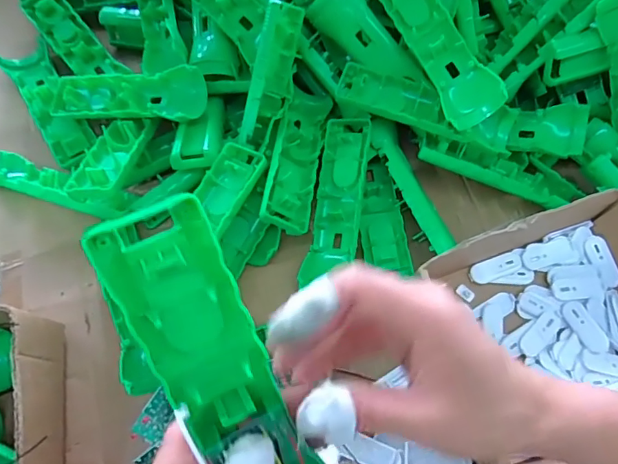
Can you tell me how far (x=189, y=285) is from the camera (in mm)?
195

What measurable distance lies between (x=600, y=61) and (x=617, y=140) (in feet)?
0.245

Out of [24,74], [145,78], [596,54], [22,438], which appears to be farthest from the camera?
[24,74]

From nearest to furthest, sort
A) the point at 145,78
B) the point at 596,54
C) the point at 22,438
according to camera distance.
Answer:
the point at 22,438, the point at 596,54, the point at 145,78

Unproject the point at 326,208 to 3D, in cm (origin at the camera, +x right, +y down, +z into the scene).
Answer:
(1.8, -2.2, 44.2)

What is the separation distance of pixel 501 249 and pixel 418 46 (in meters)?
0.198

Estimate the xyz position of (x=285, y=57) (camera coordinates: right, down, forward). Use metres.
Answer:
(-0.019, -0.153, 0.432)

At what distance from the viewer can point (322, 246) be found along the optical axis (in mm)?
433

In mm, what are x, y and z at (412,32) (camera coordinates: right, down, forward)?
(90, -171, 409)

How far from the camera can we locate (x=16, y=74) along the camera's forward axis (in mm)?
537

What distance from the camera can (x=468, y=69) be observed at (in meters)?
0.404

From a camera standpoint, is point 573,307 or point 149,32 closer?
point 573,307

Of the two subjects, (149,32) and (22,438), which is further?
(149,32)

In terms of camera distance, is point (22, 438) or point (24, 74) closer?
point (22, 438)

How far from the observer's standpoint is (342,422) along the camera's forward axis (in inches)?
7.60

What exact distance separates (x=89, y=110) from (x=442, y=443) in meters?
0.450

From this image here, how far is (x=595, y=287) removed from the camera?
1.349ft

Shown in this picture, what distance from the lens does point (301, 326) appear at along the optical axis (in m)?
0.208

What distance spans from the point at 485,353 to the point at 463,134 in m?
0.264

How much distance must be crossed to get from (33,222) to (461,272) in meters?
0.412

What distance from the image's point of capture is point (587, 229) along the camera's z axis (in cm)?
43.2

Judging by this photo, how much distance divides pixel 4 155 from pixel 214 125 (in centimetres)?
22.5

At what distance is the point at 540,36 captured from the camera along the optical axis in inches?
16.54
